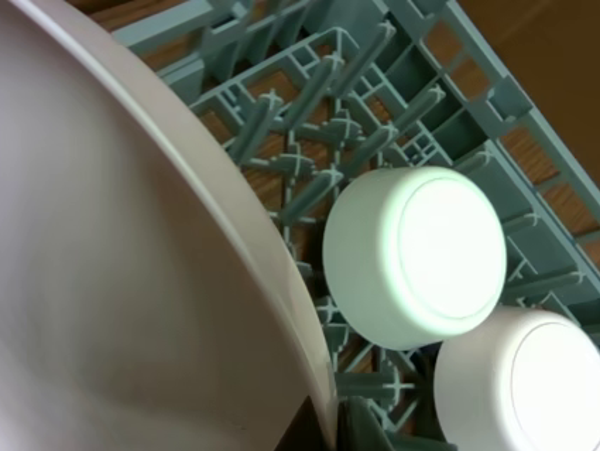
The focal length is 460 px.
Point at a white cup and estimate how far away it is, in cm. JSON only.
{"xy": [414, 253], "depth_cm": 24.8}
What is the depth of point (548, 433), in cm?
25.8
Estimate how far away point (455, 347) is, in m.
0.289
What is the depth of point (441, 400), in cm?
28.6
